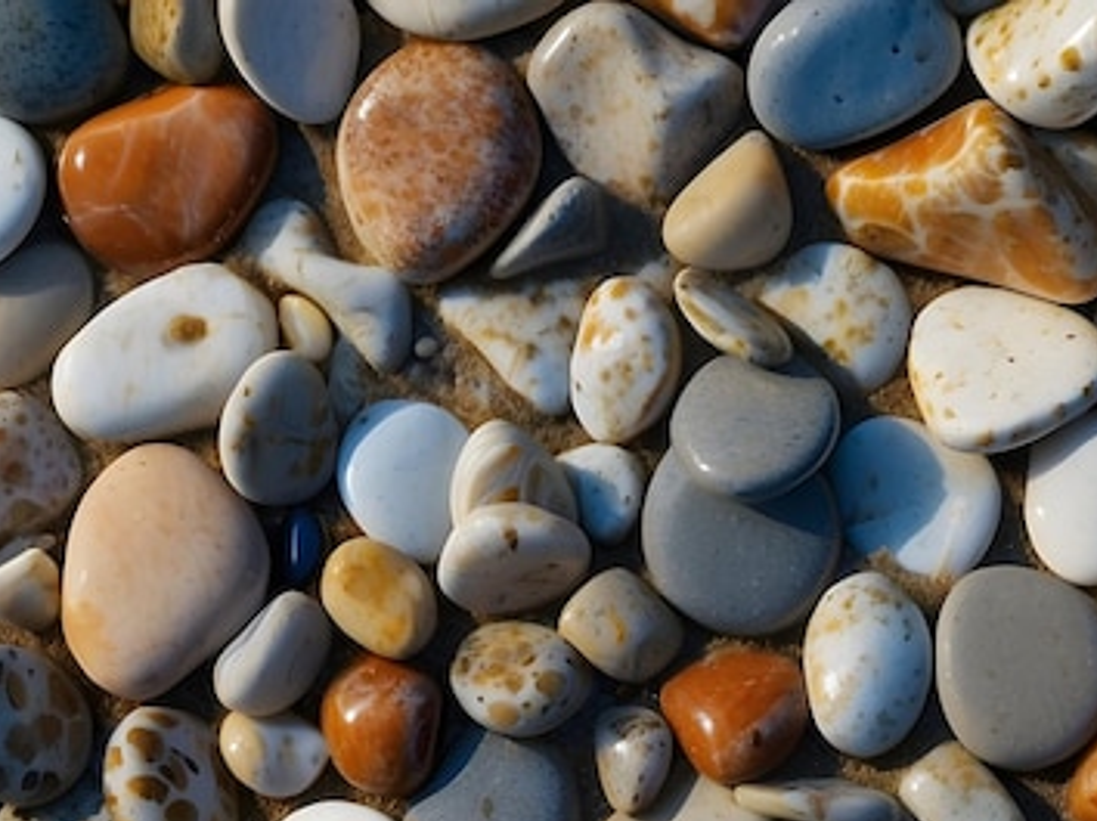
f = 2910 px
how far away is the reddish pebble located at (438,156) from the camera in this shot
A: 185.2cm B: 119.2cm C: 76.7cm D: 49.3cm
D
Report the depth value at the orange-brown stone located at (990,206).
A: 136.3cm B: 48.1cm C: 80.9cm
B
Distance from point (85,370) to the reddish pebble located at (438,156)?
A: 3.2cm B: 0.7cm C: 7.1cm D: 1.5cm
C
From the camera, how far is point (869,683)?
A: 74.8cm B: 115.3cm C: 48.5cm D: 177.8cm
C
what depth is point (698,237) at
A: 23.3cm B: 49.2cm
B
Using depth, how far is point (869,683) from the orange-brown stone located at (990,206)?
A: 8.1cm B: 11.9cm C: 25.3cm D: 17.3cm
A
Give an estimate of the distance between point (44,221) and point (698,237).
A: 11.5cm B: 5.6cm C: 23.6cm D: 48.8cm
A
